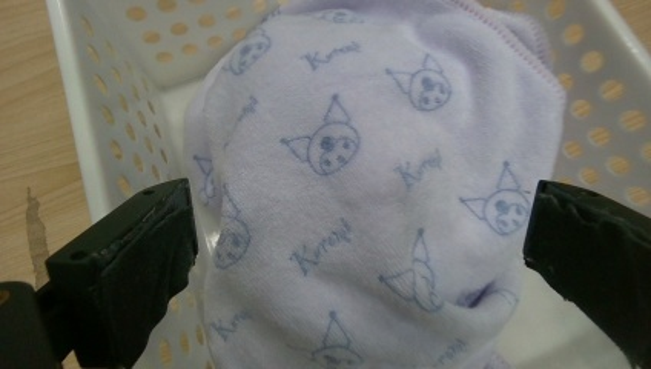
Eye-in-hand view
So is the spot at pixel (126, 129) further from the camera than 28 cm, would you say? Nope
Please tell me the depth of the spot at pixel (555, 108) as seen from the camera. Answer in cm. About 14.0 cm from the camera.
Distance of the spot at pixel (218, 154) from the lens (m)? I'd say 0.135 m.
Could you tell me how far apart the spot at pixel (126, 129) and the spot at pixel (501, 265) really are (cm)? It's about 16.5 cm.
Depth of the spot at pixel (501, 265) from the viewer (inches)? It's 5.2 in away.
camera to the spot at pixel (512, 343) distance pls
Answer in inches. Roughly 6.9 in from the viewpoint.
